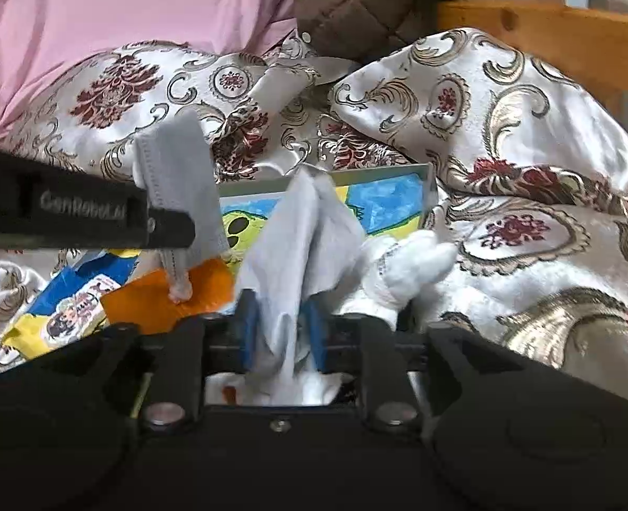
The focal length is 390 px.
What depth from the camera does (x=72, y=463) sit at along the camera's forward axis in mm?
42

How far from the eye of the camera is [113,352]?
76 mm

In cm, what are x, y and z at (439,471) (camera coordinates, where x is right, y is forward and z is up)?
(1.8, 4.8, -3.1)

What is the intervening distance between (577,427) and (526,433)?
0.034 feet

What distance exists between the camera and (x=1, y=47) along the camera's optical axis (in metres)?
0.64

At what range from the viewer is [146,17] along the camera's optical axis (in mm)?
739

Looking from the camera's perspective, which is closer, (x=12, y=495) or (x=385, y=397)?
(x=12, y=495)

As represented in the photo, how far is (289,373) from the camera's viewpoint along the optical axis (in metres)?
0.12

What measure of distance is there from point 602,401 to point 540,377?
1.4 centimetres

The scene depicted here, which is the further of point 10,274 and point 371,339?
point 10,274

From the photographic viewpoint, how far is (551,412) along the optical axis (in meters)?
0.05

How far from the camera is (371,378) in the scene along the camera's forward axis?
7.4 cm

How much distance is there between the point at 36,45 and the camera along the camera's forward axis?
2.217ft

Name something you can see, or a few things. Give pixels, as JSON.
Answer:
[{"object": "pale grey cloth", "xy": [301, 246]}]

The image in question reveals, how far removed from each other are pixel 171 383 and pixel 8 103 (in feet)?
3.26

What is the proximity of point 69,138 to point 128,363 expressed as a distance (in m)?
0.59

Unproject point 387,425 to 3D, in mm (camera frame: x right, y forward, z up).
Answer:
(12, 59, -28)
